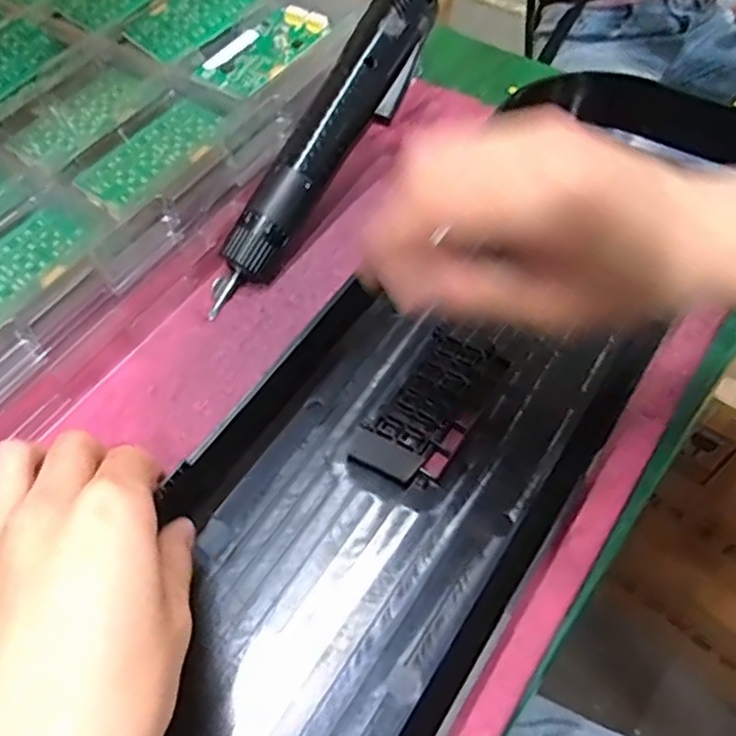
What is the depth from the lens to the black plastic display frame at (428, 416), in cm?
34.7
